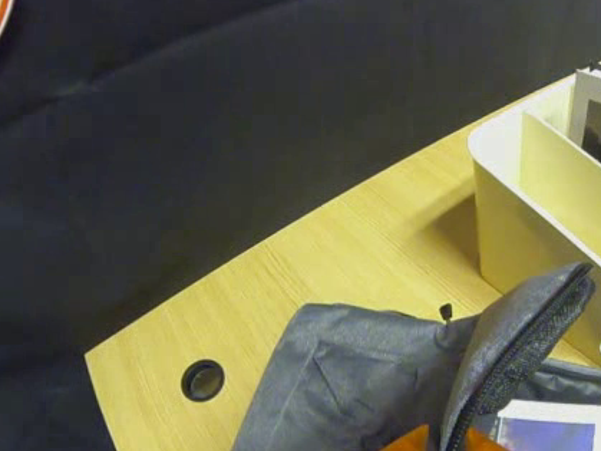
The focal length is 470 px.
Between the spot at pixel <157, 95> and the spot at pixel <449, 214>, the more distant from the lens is the spot at pixel <449, 214>.
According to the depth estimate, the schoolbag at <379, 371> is 15.9 in from the camera.
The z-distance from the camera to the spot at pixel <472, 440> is 4.6 in.
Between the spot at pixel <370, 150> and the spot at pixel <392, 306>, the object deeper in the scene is the spot at pixel <370, 150>.
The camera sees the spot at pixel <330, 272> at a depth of 21.9 in.
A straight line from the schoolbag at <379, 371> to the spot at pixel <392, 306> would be 4.3 in long.
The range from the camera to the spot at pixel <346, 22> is 16.8 in.
